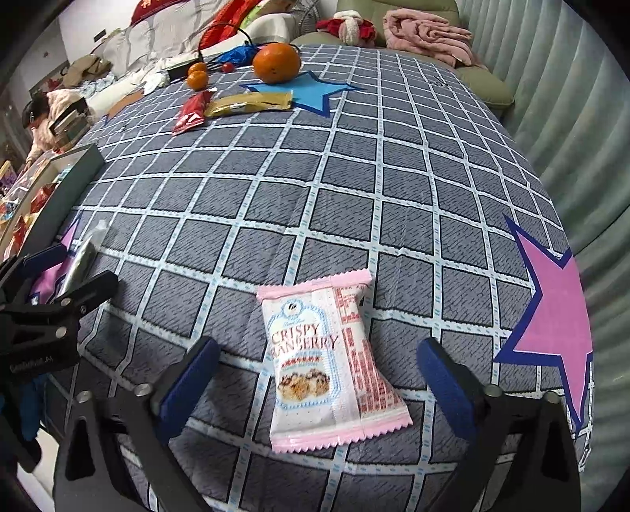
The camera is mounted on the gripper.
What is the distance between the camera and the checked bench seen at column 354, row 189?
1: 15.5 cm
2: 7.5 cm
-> 1
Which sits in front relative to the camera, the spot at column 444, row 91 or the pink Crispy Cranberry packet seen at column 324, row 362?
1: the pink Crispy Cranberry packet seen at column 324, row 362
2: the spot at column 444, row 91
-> 1
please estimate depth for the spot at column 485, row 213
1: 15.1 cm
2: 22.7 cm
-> 1
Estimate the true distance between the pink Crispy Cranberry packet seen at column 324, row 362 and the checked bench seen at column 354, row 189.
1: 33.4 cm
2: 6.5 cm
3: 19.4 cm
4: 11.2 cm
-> 4
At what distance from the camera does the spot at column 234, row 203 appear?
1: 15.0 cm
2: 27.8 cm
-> 1
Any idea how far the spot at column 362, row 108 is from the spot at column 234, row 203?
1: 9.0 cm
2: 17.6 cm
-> 2
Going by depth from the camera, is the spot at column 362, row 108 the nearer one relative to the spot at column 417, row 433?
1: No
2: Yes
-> 1
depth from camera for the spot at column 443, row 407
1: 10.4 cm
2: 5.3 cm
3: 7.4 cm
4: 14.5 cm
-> 3
